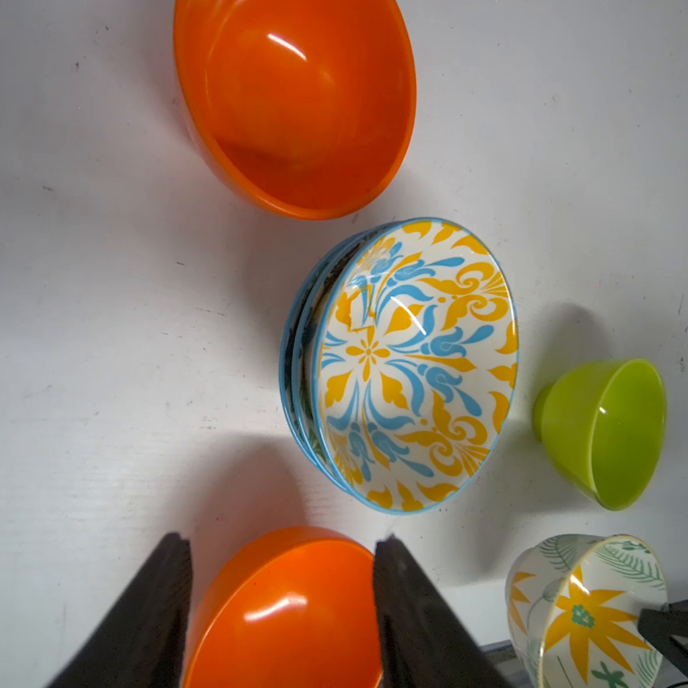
The planar move that aligns the end effector with the floral yellow-flower bowl @ (580, 599) is 23 cm to the right and 22 cm down.
The approach depth from the fingertips to the floral yellow-flower bowl @ (580, 599) is about 12 cm.
